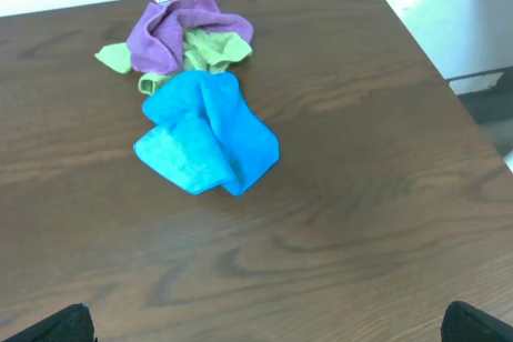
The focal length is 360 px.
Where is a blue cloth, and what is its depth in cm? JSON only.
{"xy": [210, 146], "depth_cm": 47.7}
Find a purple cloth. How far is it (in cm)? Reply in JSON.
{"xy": [156, 38], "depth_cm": 50.7}
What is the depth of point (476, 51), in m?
1.148
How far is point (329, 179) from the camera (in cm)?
53.3
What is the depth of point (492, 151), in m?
0.580
